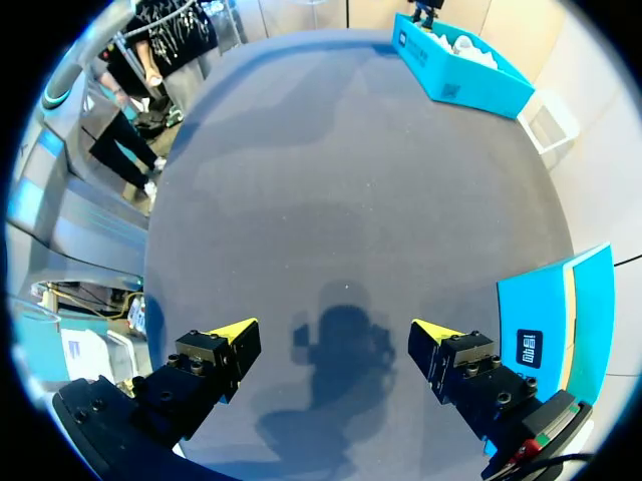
Which is the more distant of the spot at (241, 348) and the spot at (467, 362)?
The spot at (241, 348)
